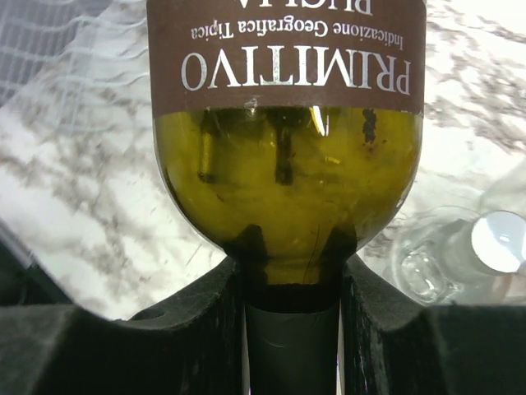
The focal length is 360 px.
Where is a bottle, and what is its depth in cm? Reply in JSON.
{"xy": [288, 77], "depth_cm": 7.9}
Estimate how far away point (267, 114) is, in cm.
8.0
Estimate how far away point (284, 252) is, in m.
0.095
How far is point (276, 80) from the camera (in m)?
0.079
